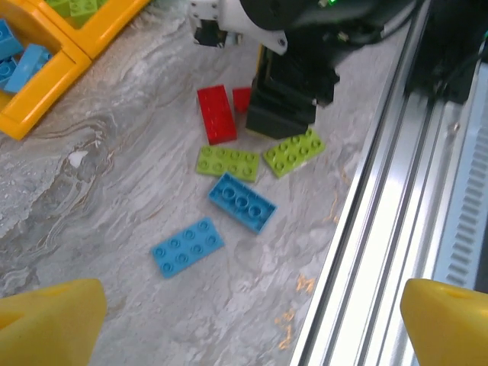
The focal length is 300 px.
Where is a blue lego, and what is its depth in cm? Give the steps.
Location: (36, 55)
Edge pixels: (4, 88), (44, 47)
Span in pixels = √((44 - 4)² + (88 - 47)²) = 57 px
Actual span ≈ 6.3 cm
Distance from the camera = focal length · actual span / span in pixels = 300 · 6.3 / 57 = 33.2 cm
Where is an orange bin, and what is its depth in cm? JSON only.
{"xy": [23, 108], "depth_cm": 30.9}
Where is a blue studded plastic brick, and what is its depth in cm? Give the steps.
Location: (194, 243)
Edge pixels: (158, 264), (216, 230)
Span in pixels = √((216 - 158)² + (264 - 230)²) = 67 px
Actual span ≈ 6.3 cm
Distance from the camera = focal length · actual span / span in pixels = 300 · 6.3 / 67 = 28.2 cm
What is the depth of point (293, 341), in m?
0.28
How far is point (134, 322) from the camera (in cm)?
28.3
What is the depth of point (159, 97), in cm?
35.7
